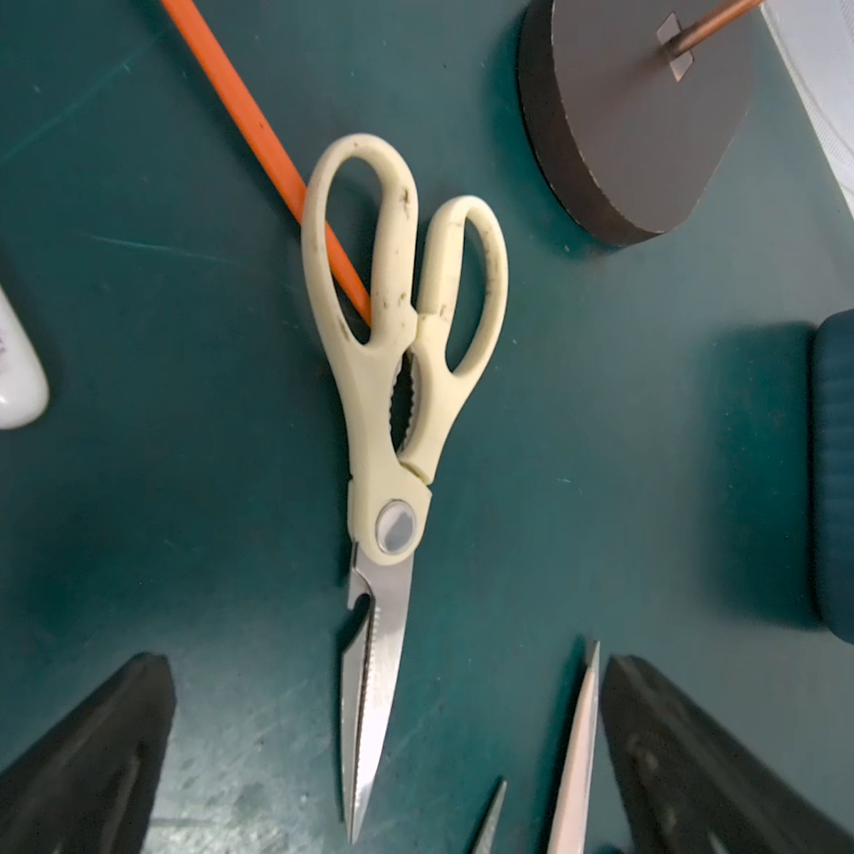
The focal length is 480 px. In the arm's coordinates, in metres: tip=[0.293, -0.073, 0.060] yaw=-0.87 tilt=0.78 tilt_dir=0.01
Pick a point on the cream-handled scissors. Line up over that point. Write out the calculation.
Cream-handled scissors: at (393, 475)
Spot straight below the gripper: (297, 618)
Gap right in the picture ~ 0.025 m
Gap up in the picture ~ 0.038 m
Picture right, in the arm's axes = (cos(yaw), sin(yaw)) = (cos(-0.87), sin(-0.87)) = (0.645, -0.764)
Picture up, in the arm's axes = (-sin(yaw), cos(yaw)) = (0.764, 0.645)
Move = gap right * picture right + gap up * picture up = 0.025 * (0.645, -0.764) + 0.038 * (0.764, 0.645) = (0.045, 0.005) m
Goal = tip + move = (0.293, -0.073) + (0.045, 0.005) = (0.338, -0.068) m
Length of the move = sqrt(0.045**2 + 0.005**2) = 0.045 m
Lined up to begin with (within 0.02 m)? 0.045 >= 0.02, so no
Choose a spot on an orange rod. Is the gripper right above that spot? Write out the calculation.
Orange rod: at (204, 45)
Spot straight below the gripper: (297, 618)
Gap right in the picture ~ -0.032 m
Gap up in the picture ~ 0.146 m
Picture right, in the arm's axes = (cos(yaw), sin(yaw)) = (cos(-0.87), sin(-0.87)) = (0.645, -0.764)
Picture up, in the arm's axes = (-sin(yaw), cos(yaw)) = (0.764, 0.645)
Move = gap right * picture right + gap up * picture up = -0.032 * (0.645, -0.764) + 0.146 * (0.764, 0.645) = (0.091, 0.119) m
Goal = tip + move = (0.293, -0.073) + (0.091, 0.119) = (0.384, 0.046) m
Length of the move = sqrt(0.091**2 + 0.119**2) = 0.150 m
Lined up (within 0.02 m)? 0.150 >= 0.02, so no
